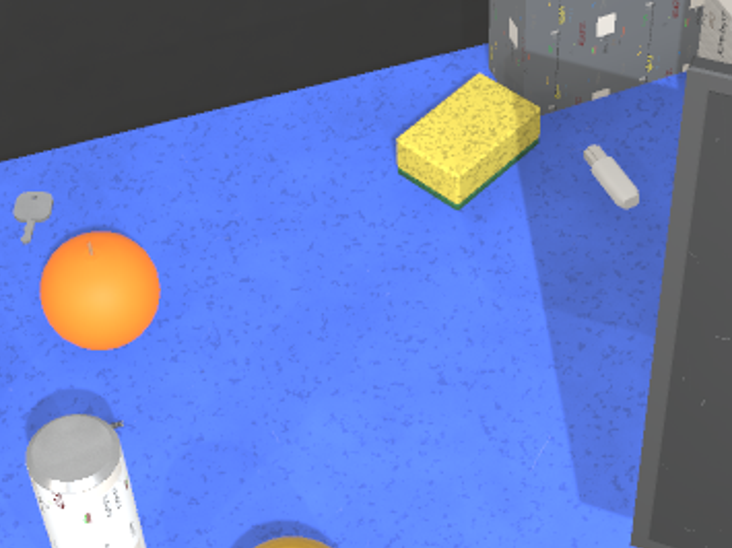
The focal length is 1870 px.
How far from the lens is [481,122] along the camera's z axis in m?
1.307

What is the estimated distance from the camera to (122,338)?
120.5 centimetres

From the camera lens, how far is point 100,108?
60.59 inches

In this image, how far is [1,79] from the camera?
1485 millimetres

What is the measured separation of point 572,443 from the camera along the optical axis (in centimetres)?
117.1

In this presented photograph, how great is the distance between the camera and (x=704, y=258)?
774mm
